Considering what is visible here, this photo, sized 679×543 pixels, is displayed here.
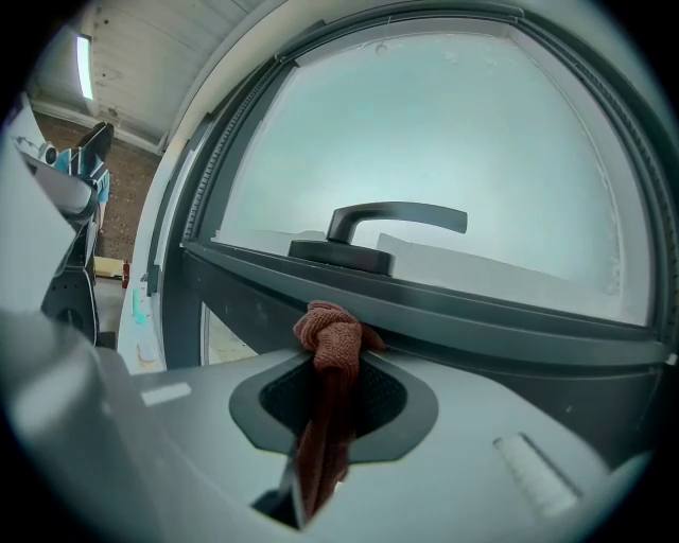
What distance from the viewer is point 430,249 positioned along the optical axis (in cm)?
14.7

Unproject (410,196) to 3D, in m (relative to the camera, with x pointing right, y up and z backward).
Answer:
(0.077, 0.078, -0.162)

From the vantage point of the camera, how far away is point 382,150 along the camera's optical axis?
183mm

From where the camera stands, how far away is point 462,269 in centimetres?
13.1

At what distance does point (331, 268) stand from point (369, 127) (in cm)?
22.8

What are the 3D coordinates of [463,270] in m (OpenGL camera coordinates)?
(0.117, -0.004, -0.131)

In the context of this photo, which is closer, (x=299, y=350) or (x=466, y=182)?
(x=299, y=350)

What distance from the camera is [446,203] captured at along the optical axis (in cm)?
14.4

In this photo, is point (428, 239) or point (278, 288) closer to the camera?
point (278, 288)

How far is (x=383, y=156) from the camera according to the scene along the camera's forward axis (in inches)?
7.15

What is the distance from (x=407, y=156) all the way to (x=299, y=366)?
0.767ft

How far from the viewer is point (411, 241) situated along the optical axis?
15.7cm

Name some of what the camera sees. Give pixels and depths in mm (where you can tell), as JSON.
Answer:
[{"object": "black window handle", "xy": [395, 210]}, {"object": "bunched reddish-brown cloth", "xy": [330, 339], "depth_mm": 83}]

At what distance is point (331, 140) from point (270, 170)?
0.15 m

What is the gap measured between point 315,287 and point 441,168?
188mm

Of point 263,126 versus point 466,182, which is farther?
point 263,126

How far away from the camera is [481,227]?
12.7 cm

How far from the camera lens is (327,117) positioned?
241 mm
